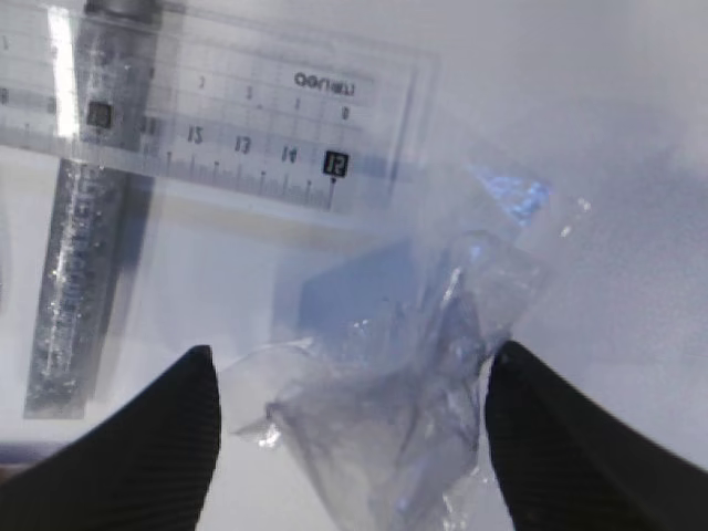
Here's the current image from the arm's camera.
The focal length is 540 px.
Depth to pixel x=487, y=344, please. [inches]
Roughly 5.3 inches from the viewpoint.
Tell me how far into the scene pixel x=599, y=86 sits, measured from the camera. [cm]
The camera is 12.6 centimeters from pixel x=599, y=86.
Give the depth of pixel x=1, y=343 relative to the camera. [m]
It's roughly 0.147 meters from the lens.
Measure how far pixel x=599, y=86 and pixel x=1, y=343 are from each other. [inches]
I'd say 6.5 inches.
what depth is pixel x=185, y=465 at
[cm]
9.7 centimeters or so.
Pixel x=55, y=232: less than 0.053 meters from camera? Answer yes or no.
no
